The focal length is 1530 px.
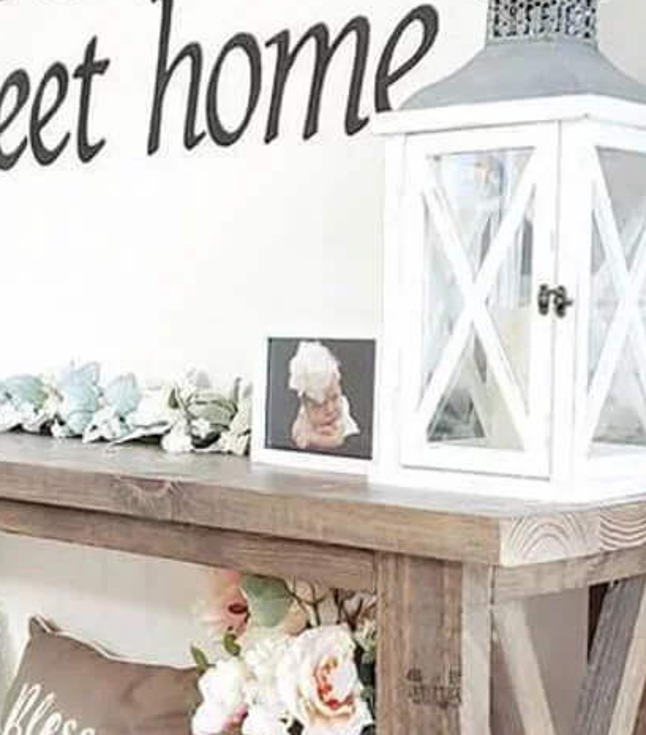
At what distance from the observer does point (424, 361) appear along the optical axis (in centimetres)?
124

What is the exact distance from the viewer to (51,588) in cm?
200

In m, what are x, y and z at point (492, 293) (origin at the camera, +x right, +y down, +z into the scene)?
(0.13, -0.06, 1.21)

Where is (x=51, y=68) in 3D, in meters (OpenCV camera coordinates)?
(-0.34, -0.38, 1.91)

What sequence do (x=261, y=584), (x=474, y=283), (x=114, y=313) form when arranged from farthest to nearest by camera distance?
1. (x=114, y=313)
2. (x=261, y=584)
3. (x=474, y=283)

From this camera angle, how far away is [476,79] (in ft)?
4.02

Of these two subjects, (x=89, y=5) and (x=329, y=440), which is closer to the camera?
(x=329, y=440)

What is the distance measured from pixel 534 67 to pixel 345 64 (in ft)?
1.40

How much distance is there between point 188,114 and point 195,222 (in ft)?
0.41

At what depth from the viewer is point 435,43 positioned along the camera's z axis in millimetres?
1522

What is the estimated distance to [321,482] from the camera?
128 centimetres

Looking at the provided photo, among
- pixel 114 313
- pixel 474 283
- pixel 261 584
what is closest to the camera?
pixel 474 283

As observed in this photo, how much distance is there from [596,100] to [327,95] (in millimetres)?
506

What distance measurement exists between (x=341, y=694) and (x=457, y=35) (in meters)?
0.64

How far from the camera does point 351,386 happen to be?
138 cm

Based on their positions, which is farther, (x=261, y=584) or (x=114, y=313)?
(x=114, y=313)

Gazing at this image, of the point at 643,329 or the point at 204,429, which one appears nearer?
the point at 643,329

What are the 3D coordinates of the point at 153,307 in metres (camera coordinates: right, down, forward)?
(-0.20, -0.07, 1.78)

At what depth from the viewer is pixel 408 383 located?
125 centimetres

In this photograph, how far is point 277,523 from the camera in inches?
46.8

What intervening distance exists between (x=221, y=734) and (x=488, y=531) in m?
0.50

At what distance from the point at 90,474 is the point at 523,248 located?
1.38ft

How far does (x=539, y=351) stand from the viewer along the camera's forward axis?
1.18 m
